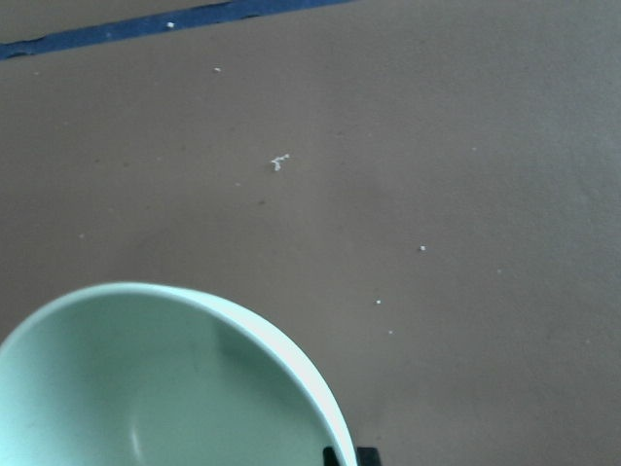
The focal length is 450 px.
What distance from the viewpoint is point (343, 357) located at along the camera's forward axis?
7.98 inches

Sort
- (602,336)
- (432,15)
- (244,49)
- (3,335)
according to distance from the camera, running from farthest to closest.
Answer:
(3,335), (244,49), (432,15), (602,336)

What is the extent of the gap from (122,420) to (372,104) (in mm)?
177

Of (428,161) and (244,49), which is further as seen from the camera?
(244,49)

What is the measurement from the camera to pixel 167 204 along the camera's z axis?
0.753ft

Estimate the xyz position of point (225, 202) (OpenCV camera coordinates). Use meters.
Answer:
(-0.042, -0.015, 0.222)

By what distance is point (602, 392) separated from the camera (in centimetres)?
17.7

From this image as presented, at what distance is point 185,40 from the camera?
23.2cm

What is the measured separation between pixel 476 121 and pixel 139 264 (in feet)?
0.578

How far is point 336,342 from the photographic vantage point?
0.669ft

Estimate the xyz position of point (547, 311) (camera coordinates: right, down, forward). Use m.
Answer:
(0.097, 0.032, 0.183)

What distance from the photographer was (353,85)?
0.208 m

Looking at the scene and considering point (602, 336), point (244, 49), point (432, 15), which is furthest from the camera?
point (244, 49)

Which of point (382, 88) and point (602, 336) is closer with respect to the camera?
point (602, 336)

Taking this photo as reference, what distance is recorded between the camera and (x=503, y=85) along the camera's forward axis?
0.192 meters

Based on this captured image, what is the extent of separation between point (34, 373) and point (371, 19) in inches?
8.18

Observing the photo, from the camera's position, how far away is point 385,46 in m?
0.206

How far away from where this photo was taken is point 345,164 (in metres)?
0.208

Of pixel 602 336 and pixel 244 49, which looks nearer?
pixel 602 336

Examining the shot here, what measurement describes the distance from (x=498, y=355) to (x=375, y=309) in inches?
2.12

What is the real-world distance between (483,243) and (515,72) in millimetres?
74

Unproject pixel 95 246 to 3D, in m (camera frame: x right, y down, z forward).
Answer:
(-0.114, 0.007, 0.239)

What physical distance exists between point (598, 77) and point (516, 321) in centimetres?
10.6
